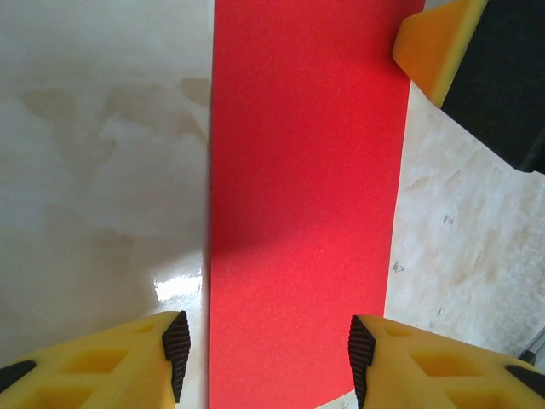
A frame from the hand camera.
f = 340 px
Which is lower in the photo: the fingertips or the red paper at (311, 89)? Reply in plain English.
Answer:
In the photo, the fingertips appear lower than the red paper at (311, 89).
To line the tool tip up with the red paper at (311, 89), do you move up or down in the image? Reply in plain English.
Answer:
Up, as the camera sees it.
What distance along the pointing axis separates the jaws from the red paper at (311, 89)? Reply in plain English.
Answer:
I'd say 55 millimetres.
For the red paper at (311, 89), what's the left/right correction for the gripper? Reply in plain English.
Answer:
I'd say 14 millimetres right.
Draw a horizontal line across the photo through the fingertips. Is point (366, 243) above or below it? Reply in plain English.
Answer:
Point (366, 243) appears above the fingertips in the photo.
